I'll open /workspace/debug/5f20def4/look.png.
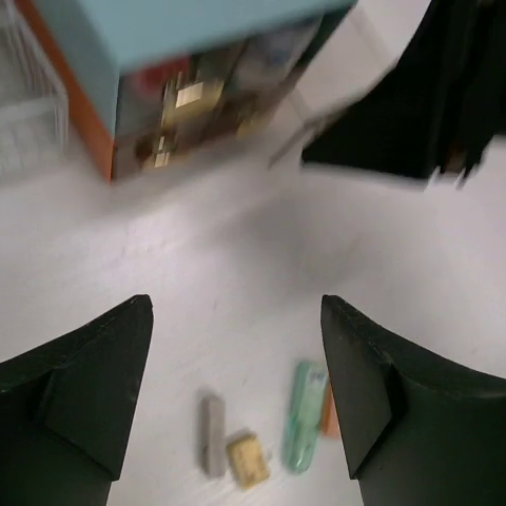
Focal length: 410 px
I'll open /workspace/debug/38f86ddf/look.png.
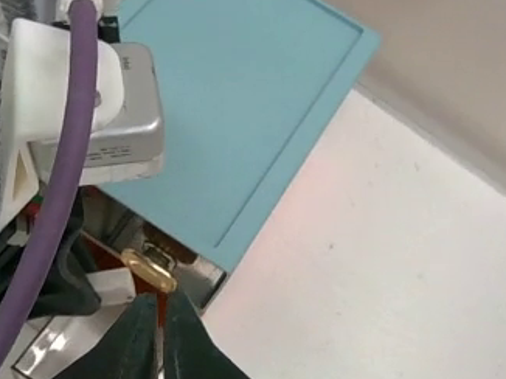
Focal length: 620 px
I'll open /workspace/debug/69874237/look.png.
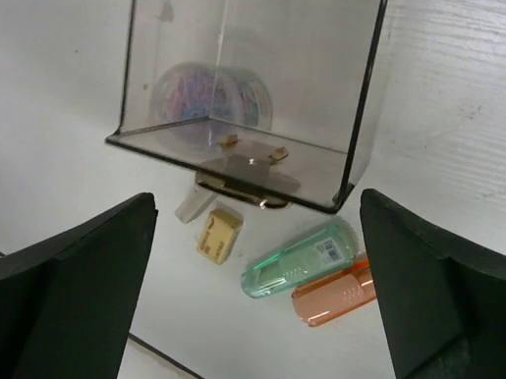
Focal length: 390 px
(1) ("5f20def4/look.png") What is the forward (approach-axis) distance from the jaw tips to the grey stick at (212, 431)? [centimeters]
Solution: 1.1cm
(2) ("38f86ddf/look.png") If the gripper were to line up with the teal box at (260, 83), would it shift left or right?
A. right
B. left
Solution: A
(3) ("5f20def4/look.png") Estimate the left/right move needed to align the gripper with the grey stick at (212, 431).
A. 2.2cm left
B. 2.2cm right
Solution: A
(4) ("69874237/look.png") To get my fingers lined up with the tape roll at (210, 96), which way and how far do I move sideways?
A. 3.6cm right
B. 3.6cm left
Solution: B
